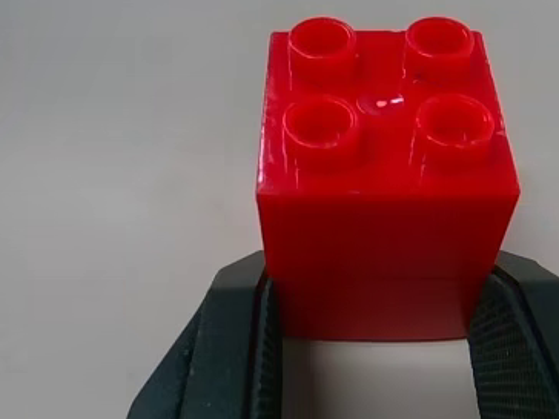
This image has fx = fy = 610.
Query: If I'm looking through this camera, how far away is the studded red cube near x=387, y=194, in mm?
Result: 71 mm, roughly.
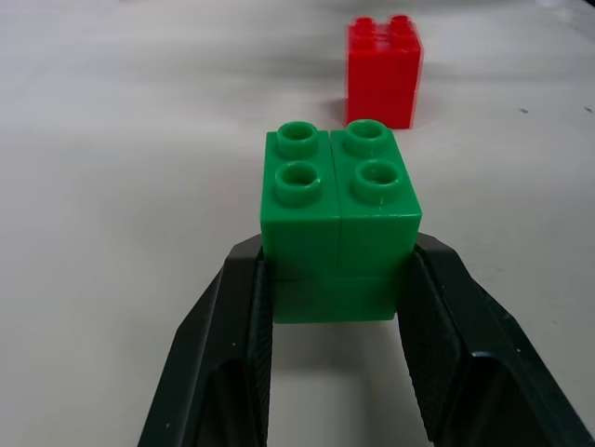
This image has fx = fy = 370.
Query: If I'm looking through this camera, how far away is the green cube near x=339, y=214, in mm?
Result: 73 mm, roughly.
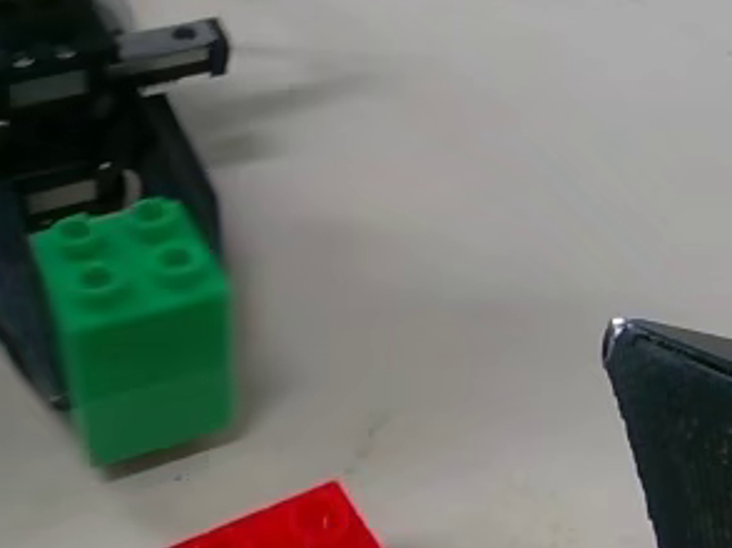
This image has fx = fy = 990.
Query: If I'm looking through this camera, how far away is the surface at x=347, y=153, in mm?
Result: 284 mm, roughly.
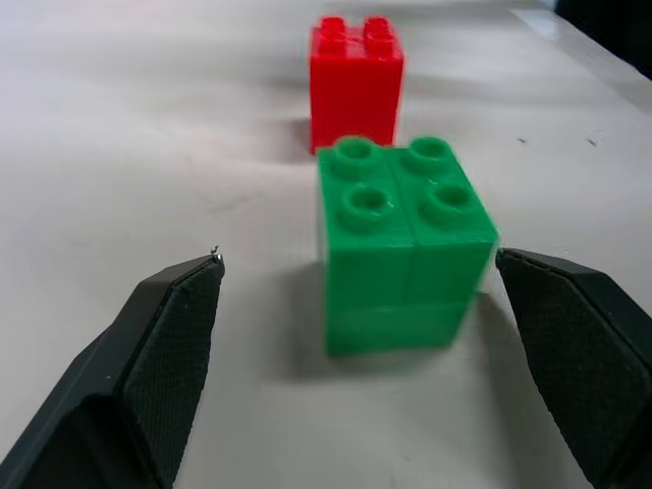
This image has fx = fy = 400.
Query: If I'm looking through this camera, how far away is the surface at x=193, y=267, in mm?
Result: 83 mm, roughly.
